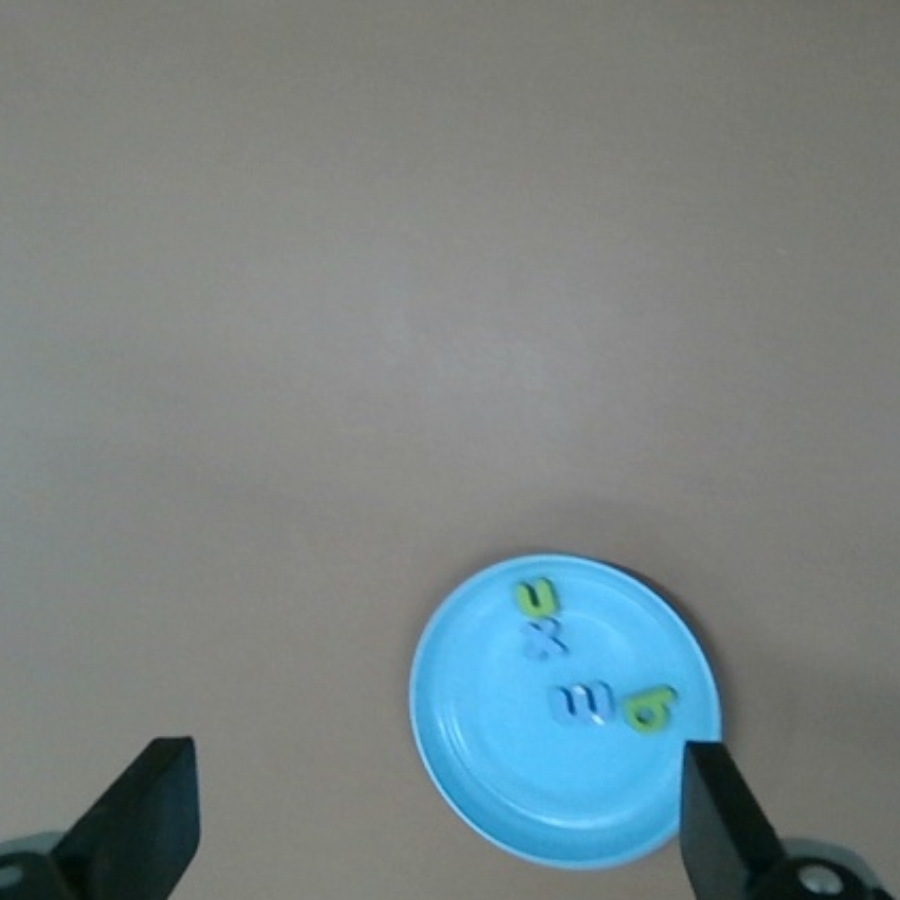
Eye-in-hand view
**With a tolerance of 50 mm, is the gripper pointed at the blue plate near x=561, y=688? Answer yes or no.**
no

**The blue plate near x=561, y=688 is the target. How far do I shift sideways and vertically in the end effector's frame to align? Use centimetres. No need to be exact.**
Move 6 cm to the right and 11 cm down.

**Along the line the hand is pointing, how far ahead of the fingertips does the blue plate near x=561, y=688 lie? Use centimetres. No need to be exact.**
I'd say 36 cm.

